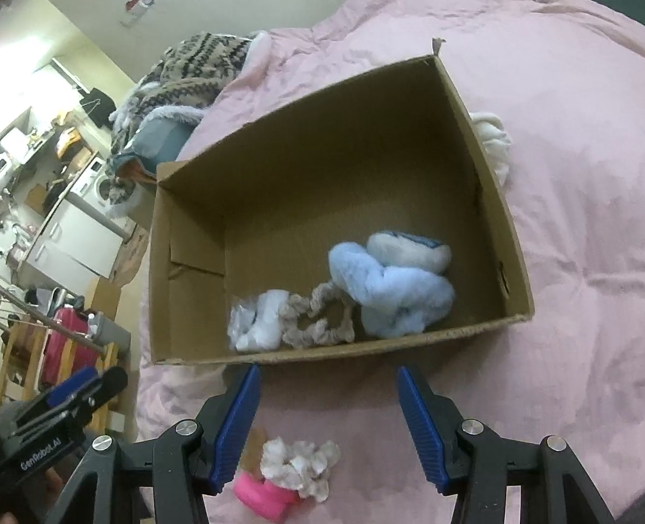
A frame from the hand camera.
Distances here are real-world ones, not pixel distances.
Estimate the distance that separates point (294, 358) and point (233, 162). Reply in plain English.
Point (294, 358) and point (233, 162) sit about 194 millimetres from each other.
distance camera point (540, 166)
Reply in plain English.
The distance between the camera and point (540, 166) comes out to 237 millimetres.
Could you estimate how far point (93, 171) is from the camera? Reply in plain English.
Along the camera's viewing axis, point (93, 171) is 2211 millimetres out.
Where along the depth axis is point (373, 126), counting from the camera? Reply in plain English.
From where the picture was taken, point (373, 126) is about 238 millimetres away.
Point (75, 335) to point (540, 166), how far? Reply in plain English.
The Euclidean distance from point (75, 335) to point (540, 166) measures 1731 millimetres.
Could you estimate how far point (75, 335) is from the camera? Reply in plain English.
In this image, the depth of point (75, 335) is roughly 1072 millimetres.
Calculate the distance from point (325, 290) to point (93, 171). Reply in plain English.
Taking depth into account, point (325, 290) and point (93, 171) are 3142 millimetres apart.
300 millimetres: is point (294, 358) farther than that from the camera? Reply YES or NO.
NO
